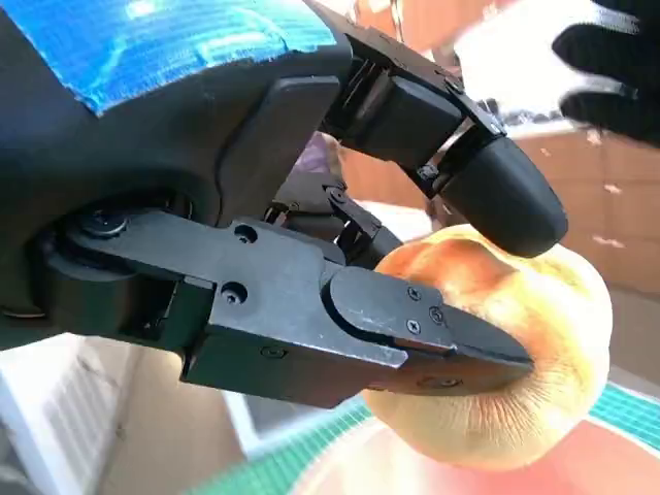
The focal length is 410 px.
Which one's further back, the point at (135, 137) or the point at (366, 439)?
The point at (366, 439).

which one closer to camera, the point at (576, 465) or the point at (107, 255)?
The point at (107, 255).

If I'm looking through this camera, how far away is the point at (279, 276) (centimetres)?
7.1 cm.

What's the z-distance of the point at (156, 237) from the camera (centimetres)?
6.2 cm.

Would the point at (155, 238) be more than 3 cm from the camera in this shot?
Yes.

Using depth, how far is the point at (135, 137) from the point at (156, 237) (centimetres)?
1.5 cm.

